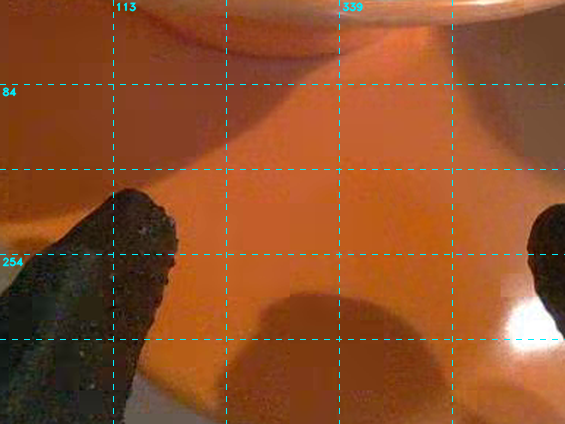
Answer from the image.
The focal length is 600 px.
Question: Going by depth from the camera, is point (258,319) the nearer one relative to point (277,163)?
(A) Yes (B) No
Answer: A

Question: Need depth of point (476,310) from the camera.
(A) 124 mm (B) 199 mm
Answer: A

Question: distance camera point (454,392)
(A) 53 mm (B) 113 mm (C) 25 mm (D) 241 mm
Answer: B

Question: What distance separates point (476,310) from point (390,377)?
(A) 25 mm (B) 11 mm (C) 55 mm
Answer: A

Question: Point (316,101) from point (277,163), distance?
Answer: 22 mm

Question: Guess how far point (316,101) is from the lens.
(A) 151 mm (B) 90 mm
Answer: A

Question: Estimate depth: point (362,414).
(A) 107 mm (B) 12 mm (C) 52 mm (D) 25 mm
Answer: A

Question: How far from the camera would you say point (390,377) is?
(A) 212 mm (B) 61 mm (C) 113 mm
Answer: C

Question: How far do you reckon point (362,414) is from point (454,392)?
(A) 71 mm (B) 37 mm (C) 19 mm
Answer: C

